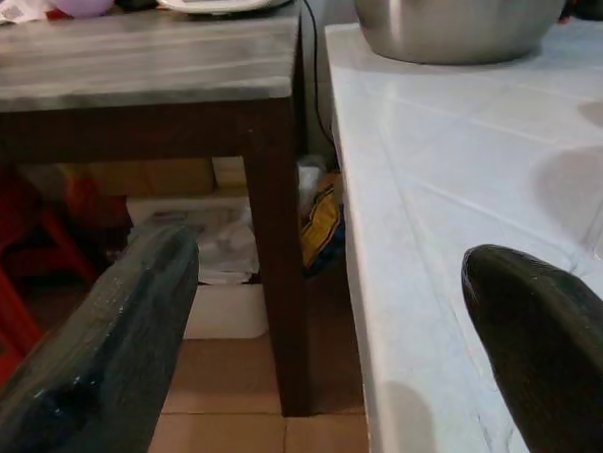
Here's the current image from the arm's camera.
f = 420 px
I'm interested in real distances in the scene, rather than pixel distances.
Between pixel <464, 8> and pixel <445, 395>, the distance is 40.3 centimeters.
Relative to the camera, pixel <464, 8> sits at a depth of 40.6 centimeters.
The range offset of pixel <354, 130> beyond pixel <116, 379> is 25.3 centimeters.
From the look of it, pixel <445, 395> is 13.2 centimeters from the camera.
